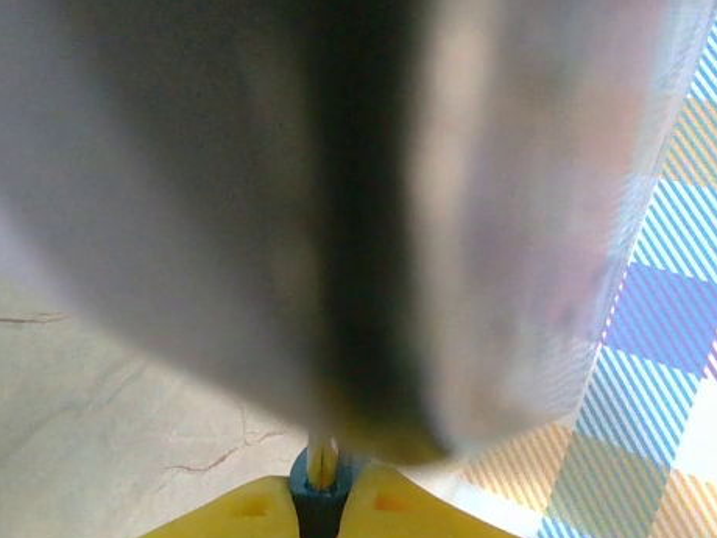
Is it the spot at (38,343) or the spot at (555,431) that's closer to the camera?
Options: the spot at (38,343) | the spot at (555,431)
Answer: the spot at (38,343)
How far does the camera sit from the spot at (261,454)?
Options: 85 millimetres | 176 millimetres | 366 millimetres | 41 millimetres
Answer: 176 millimetres
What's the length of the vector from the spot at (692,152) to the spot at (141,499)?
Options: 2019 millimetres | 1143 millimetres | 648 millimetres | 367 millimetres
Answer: 648 millimetres
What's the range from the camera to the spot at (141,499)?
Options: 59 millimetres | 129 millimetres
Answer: 129 millimetres
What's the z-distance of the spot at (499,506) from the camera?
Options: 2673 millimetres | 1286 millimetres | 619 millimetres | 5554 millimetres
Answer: 619 millimetres
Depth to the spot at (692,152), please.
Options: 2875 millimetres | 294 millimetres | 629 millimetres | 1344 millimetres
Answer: 629 millimetres
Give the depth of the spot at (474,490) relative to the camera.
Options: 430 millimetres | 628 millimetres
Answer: 628 millimetres
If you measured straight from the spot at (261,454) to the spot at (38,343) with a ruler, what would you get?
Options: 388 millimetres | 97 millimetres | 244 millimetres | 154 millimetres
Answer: 97 millimetres
